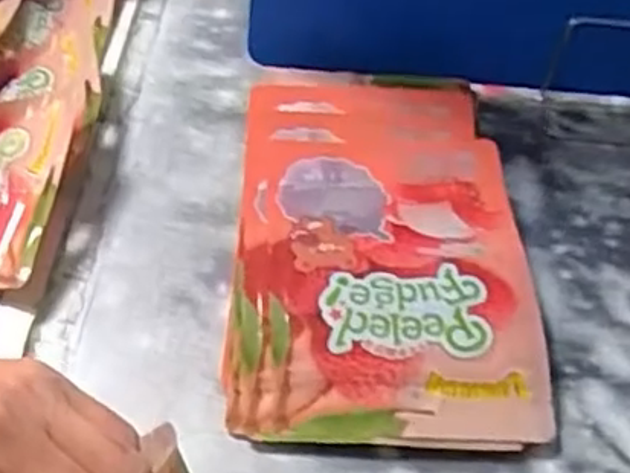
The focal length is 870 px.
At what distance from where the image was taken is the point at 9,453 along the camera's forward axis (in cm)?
22.7

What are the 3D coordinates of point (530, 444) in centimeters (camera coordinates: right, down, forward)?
(11.7, 11.5, 49.2)

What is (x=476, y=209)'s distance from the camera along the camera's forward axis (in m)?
0.587

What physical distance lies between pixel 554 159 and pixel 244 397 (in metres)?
0.317

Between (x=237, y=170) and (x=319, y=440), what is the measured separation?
225 mm

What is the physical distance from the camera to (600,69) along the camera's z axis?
27.37 inches

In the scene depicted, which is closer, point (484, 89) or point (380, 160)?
point (380, 160)

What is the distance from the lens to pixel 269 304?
0.511 meters

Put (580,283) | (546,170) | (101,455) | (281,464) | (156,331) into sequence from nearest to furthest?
(101,455), (281,464), (156,331), (580,283), (546,170)

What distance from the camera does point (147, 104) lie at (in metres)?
0.662

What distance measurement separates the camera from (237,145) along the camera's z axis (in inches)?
25.23

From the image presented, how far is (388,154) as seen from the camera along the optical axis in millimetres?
605

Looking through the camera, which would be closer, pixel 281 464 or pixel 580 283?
pixel 281 464

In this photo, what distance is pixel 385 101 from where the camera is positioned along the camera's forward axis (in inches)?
25.12

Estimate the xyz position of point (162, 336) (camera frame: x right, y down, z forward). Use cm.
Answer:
(-9.4, 6.1, 52.7)

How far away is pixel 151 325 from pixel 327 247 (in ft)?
0.388

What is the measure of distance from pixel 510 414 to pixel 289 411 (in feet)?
0.402

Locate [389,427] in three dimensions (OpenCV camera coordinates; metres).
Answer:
(0.040, 0.105, 0.483)

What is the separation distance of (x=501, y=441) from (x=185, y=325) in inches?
7.65

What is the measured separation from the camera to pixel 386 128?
61.6 centimetres

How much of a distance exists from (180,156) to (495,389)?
278 mm

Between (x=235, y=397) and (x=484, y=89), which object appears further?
(x=484, y=89)

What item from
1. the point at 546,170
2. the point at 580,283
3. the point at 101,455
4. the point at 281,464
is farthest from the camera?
the point at 546,170
